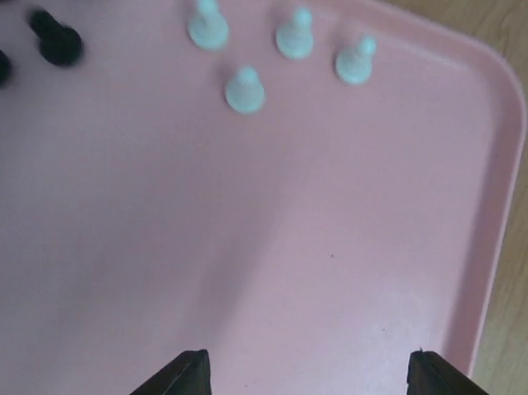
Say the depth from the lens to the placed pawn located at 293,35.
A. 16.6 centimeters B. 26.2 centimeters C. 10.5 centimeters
A. 16.6 centimeters
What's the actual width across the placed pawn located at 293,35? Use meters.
0.016 meters
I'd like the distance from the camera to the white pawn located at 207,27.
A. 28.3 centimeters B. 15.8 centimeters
B. 15.8 centimeters
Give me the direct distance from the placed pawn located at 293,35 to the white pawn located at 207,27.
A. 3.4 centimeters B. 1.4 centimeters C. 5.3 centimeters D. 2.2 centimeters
A. 3.4 centimeters
